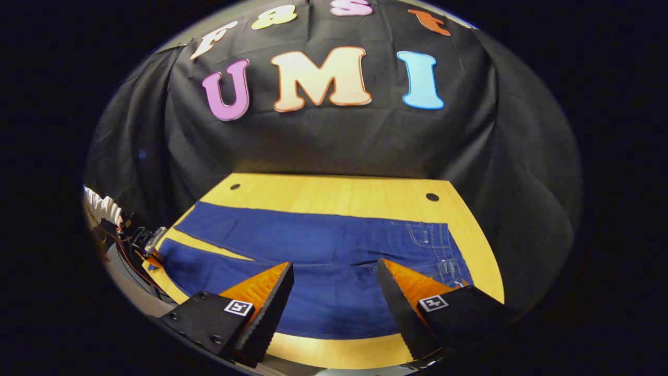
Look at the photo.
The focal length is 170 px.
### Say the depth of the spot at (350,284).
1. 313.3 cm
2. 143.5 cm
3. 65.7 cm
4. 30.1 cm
4

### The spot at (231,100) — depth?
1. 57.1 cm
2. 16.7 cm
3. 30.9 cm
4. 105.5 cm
1

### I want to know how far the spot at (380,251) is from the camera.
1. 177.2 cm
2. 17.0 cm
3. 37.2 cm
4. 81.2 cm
3

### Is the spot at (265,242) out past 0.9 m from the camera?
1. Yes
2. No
2

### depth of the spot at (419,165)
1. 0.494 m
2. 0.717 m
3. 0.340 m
2

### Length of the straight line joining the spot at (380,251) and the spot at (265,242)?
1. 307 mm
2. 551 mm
1

